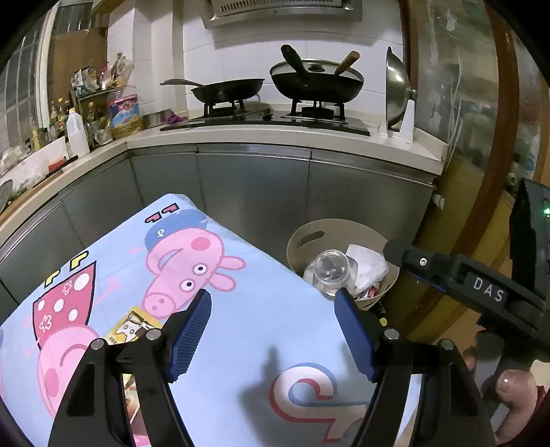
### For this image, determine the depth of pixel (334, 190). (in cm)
About 56.4 centimetres.

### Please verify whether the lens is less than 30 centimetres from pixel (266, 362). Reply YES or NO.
YES.

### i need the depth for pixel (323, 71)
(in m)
Close to 0.450 metres.

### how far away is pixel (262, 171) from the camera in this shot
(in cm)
Close to 59.9 centimetres.

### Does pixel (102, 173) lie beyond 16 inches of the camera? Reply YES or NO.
YES.

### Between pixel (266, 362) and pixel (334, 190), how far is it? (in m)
They're about 0.484 metres apart.

